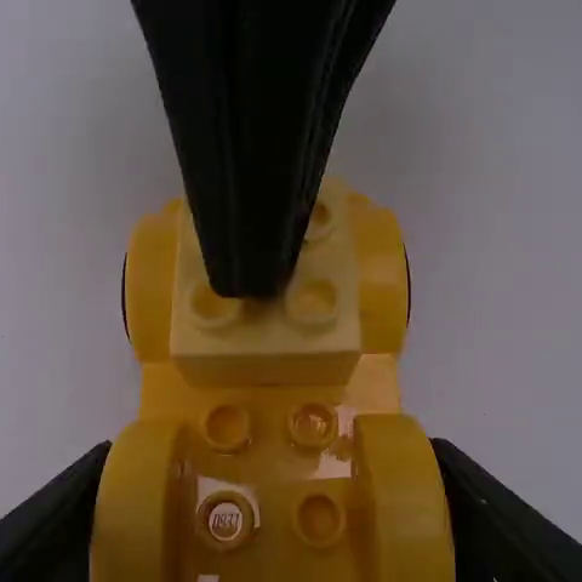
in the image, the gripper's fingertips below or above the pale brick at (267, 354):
Below.
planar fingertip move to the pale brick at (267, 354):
0.0in left and 1.2in up.
